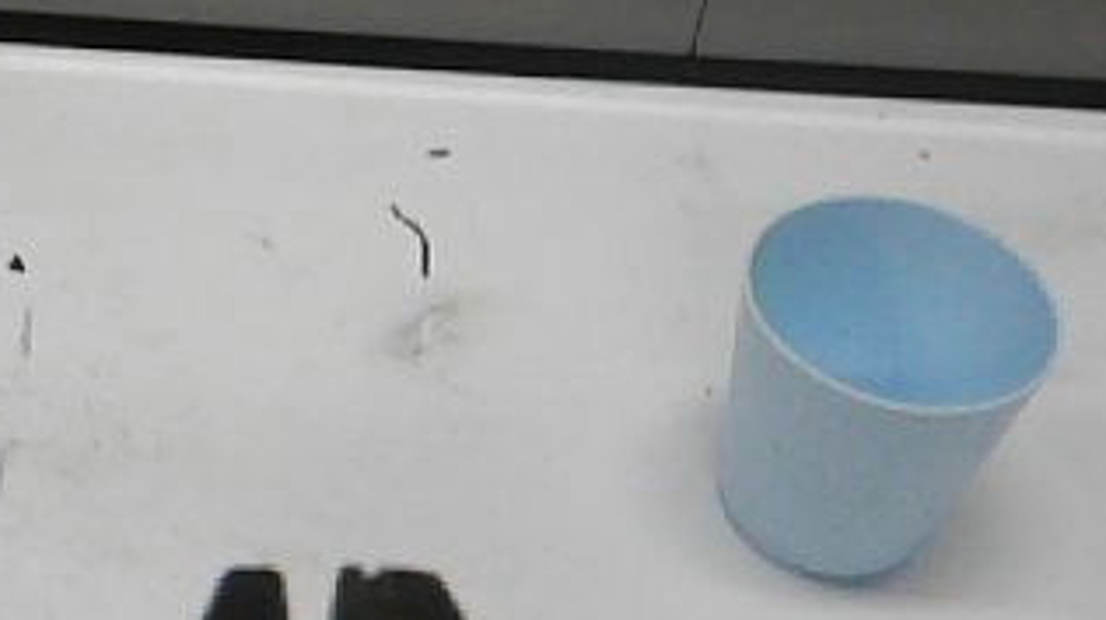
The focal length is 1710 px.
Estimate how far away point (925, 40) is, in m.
0.61
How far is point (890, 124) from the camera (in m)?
0.60
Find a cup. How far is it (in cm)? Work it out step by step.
Pixel: (894, 327)
Edge pixels: (747, 538), (961, 217)
Size in the image = √((961 − 747)² + (538 − 217)²) = 386 px
True size ≈ 10.1 cm
Distance from the camera = focal length × true size / size in the image = 1710 × 10.1 / 386 = 44.7 cm
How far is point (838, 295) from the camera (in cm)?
46.7
